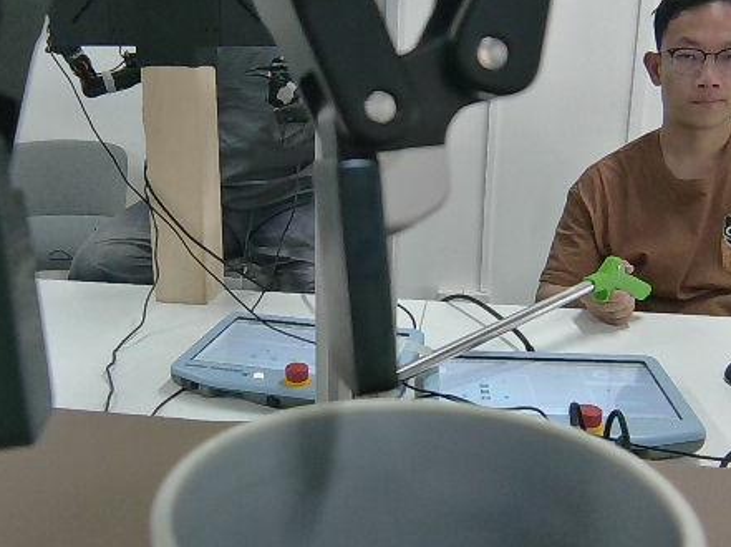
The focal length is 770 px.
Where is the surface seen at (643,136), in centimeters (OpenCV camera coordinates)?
(56.0, -27.6, 155.6)

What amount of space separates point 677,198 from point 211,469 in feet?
4.86

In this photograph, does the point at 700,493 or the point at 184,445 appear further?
the point at 184,445

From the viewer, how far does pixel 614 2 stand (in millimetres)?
2301

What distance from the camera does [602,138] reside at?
95.34 inches

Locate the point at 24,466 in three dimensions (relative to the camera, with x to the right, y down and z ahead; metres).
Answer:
(-0.269, 0.152, 0.598)

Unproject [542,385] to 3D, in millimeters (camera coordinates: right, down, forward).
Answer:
(214, 135, 940)

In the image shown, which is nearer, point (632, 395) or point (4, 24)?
point (4, 24)

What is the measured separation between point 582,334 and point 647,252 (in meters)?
0.38

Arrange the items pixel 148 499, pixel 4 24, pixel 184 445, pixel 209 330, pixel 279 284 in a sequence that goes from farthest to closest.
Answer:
pixel 279 284
pixel 209 330
pixel 184 445
pixel 148 499
pixel 4 24

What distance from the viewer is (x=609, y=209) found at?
1517 millimetres

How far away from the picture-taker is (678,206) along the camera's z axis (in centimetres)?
146.9

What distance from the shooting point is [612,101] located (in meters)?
2.38

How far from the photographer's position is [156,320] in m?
1.23

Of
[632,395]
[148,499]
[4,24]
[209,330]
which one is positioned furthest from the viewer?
[209,330]

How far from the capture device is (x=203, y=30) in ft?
3.86

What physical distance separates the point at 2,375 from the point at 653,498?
110 mm

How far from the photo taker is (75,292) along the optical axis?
4.504 ft

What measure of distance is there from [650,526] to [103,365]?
1016 mm

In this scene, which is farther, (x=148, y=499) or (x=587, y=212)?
(x=587, y=212)

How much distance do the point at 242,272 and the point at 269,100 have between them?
0.36 meters

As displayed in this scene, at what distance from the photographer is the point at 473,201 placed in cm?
252.2

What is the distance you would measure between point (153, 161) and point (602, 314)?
76.7cm
